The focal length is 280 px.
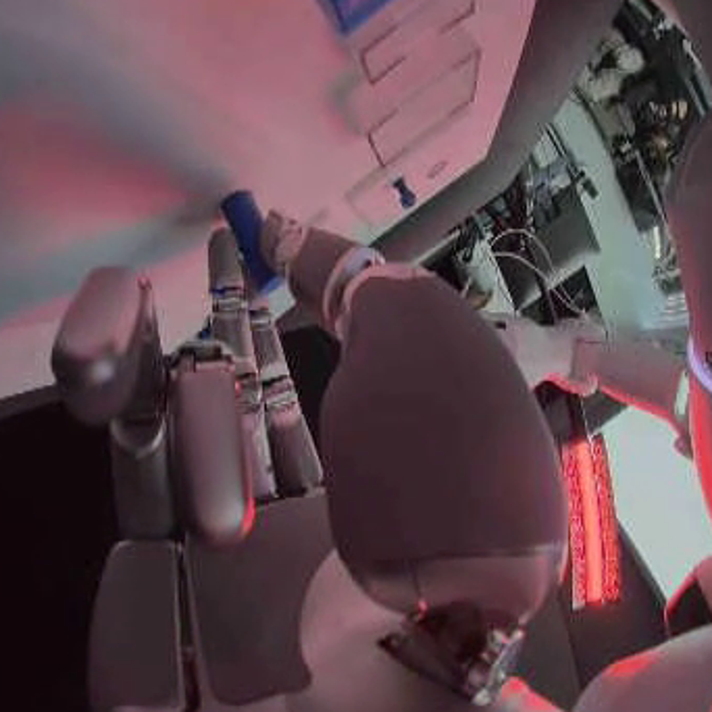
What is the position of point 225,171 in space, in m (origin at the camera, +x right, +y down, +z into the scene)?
(-0.057, -0.065, 0.105)

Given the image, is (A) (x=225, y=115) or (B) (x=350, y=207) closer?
(A) (x=225, y=115)

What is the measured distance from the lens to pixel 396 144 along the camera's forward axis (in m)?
0.14

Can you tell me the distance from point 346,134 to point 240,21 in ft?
0.28

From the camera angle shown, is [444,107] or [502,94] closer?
[444,107]

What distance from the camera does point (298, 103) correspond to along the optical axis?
0.319 feet

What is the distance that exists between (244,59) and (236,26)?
0.46 inches

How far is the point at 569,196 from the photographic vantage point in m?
1.25

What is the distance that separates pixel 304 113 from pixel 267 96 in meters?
0.02

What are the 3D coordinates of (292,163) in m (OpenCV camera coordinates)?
(-0.032, -0.079, 0.129)

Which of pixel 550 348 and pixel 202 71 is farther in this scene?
pixel 550 348

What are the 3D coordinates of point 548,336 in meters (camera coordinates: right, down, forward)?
(0.322, -0.021, 0.414)

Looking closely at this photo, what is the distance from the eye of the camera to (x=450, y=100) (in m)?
0.12

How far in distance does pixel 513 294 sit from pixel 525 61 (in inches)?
62.96

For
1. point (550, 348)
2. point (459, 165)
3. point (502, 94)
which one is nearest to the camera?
point (502, 94)

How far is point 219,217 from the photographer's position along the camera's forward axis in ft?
0.42

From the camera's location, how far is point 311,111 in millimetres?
105

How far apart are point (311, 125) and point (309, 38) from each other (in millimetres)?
41

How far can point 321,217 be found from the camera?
20.1cm

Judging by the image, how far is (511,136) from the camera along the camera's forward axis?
0.937ft

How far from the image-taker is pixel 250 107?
8.5cm

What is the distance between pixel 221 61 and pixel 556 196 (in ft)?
6.03

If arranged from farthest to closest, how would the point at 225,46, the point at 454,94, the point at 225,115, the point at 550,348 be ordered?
the point at 550,348 > the point at 454,94 > the point at 225,115 > the point at 225,46
